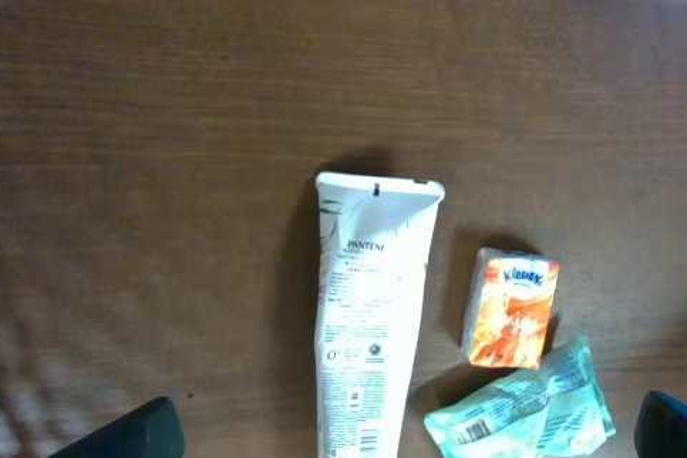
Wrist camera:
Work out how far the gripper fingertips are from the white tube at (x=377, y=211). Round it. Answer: 18 cm
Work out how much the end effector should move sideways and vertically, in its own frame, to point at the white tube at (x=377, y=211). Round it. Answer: Left by 2 cm / down by 2 cm
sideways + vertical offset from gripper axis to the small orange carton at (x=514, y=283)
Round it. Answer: Right by 7 cm / down by 7 cm
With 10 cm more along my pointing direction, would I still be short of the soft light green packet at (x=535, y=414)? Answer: Yes
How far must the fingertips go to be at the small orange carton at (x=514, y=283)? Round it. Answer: 21 cm
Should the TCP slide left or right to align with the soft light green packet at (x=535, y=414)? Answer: Right
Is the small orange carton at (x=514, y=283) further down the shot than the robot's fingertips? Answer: No
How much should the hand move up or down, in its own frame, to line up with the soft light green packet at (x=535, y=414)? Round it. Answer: Down by 16 cm
